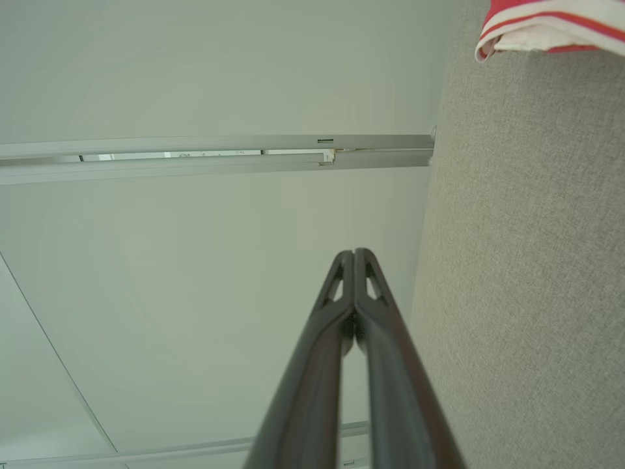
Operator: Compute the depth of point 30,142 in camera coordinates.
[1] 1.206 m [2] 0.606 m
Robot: [2] 0.606 m
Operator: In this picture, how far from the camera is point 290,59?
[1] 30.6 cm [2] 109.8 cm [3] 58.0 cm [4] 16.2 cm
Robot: [3] 58.0 cm
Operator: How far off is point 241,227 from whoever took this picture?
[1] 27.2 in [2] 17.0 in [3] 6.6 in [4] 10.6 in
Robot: [1] 27.2 in
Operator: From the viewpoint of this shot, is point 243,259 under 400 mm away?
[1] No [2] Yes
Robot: [1] No
